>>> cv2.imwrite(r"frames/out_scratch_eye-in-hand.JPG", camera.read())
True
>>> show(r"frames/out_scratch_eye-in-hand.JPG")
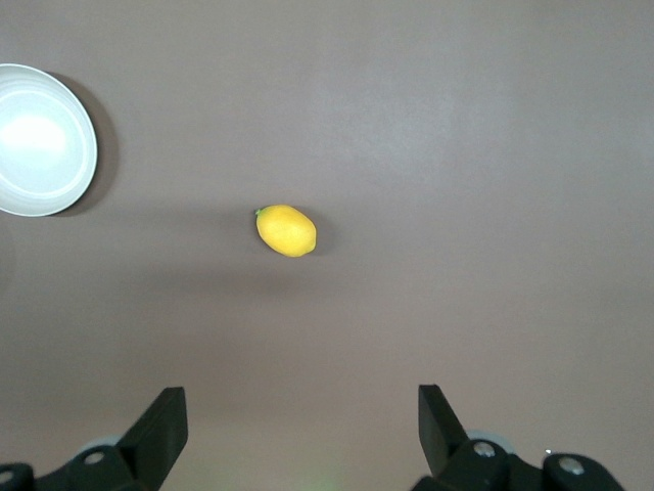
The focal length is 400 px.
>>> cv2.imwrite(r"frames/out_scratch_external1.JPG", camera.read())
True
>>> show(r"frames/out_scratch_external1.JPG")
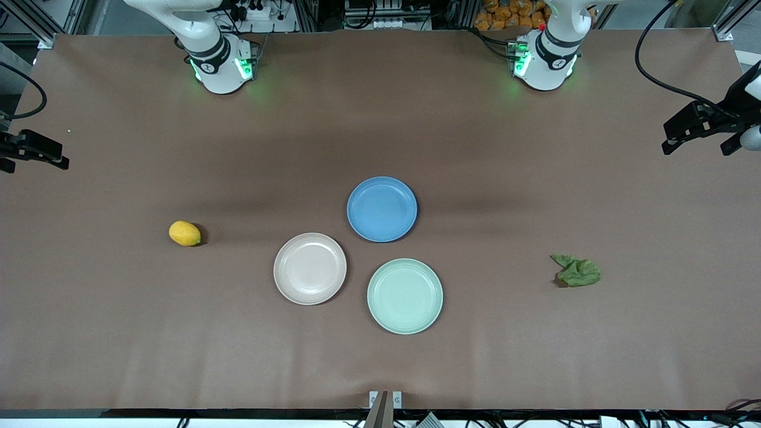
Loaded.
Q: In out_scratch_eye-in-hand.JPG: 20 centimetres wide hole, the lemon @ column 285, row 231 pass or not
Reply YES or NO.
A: YES
